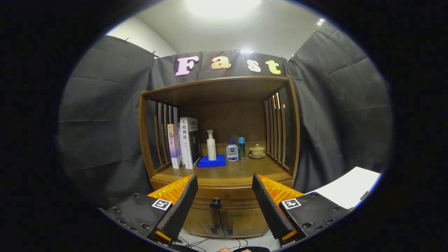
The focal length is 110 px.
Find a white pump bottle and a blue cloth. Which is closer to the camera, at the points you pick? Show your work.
White pump bottle: at (210, 141), depth: about 54.1 cm
Blue cloth: at (205, 163), depth: about 47.1 cm
Depths: 47.1 < 54.1
Closer to the camera: blue cloth
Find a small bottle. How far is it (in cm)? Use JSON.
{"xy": [231, 148], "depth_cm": 52.9}
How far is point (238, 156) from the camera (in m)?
0.55
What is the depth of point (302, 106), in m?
0.97
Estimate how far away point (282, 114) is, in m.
0.42
